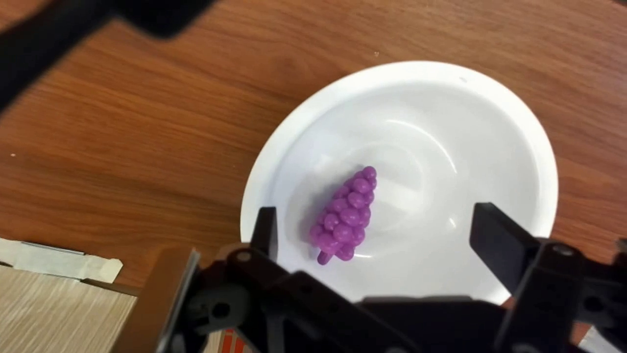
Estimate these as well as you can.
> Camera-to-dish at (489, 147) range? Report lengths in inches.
9.9 inches
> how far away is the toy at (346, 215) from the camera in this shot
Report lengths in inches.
10.7 inches
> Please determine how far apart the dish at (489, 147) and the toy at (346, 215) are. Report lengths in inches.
4.4 inches
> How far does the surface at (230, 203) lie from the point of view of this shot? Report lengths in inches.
11.8 inches
